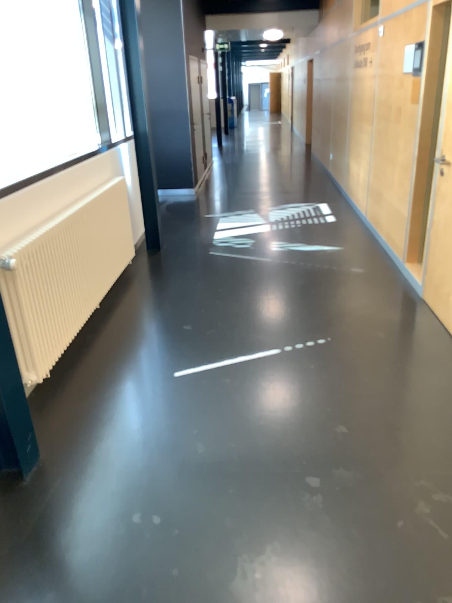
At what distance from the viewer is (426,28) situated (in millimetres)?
3676

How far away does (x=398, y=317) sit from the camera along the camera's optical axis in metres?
3.48

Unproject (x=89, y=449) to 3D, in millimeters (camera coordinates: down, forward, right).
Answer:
(732, 2346, -641)

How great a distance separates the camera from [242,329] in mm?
3436

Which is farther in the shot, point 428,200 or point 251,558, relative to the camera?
point 428,200

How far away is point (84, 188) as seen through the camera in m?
3.69

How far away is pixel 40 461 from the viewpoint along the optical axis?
2275 mm

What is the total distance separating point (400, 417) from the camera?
2486 millimetres

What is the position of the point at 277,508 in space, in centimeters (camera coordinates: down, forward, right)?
(85, 197, 21)

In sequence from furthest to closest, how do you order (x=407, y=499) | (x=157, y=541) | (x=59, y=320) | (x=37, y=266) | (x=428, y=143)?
1. (x=428, y=143)
2. (x=59, y=320)
3. (x=37, y=266)
4. (x=407, y=499)
5. (x=157, y=541)

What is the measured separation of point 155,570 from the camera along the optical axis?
1748 mm

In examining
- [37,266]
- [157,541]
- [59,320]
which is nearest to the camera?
[157,541]

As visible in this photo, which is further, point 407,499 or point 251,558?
point 407,499

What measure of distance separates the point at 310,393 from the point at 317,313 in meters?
1.02

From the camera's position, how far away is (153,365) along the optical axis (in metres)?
3.05

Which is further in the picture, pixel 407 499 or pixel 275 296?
pixel 275 296

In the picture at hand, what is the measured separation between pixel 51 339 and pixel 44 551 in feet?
4.16

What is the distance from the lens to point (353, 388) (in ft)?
8.93

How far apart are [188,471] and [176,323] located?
1.51 meters

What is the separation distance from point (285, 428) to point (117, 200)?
2679 mm

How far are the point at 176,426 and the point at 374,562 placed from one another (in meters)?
1.11

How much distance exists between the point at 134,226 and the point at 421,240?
103 inches

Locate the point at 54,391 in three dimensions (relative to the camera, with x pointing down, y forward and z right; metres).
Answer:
(0.54, 2.81, -0.97)
